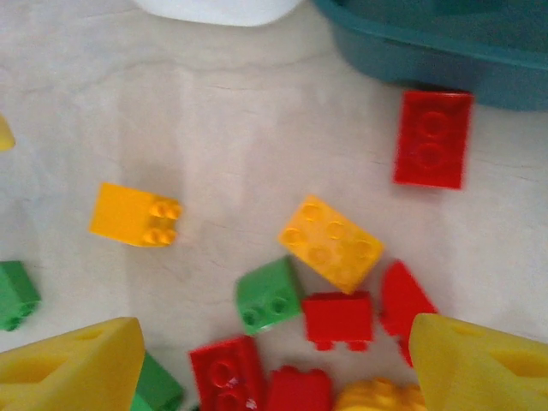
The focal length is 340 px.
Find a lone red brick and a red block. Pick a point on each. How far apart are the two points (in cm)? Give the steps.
Lone red brick: at (432, 138), depth ≈ 16.4 cm
Red block: at (340, 319), depth ≈ 15.7 cm
Difference in the image plane ≈ 9.9 cm
Depth difference = 16.4 - 15.7 = 0.7 cm
Distance = sqrt(difference in the image plane^2 + depth difference^2) = sqrt(9.9^2 + 0.7^2) = 9.9 cm
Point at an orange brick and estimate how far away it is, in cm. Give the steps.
Position in the image: (330, 242)
Edges: (294, 215), (368, 272)
Size in the image = sqrt((368 - 294)^2 + (272 - 215)^2) = 93 px
Physical size ≈ 4.7 cm
Depth = focal length * physical size / size in the image = 340 * 4.7 / 93 = 17.2 cm
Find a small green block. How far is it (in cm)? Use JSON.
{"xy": [267, 295], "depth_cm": 17.0}
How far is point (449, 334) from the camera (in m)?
0.076
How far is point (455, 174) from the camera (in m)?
0.159
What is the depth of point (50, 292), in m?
0.244
